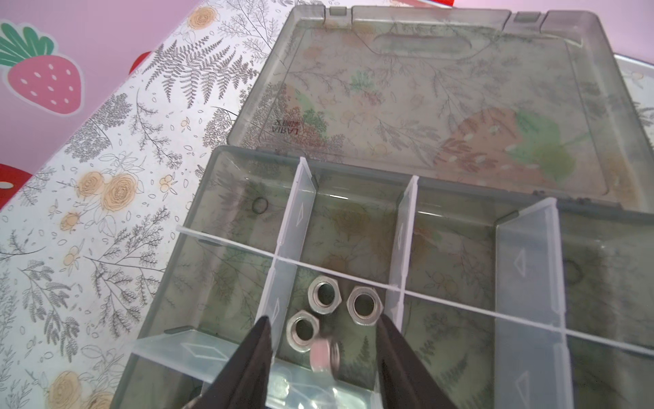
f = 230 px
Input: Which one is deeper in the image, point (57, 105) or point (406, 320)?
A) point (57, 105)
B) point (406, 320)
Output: A
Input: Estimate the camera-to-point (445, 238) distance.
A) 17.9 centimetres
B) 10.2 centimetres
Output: A
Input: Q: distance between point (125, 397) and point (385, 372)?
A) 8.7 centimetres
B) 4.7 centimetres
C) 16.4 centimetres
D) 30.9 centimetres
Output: C
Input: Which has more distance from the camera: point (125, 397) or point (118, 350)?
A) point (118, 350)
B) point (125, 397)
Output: A
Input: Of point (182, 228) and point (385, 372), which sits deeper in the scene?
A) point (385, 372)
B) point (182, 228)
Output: B
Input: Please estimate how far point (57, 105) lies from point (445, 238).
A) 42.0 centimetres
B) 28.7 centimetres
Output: A
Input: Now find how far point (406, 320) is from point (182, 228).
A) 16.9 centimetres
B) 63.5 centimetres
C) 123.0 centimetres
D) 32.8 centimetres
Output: A
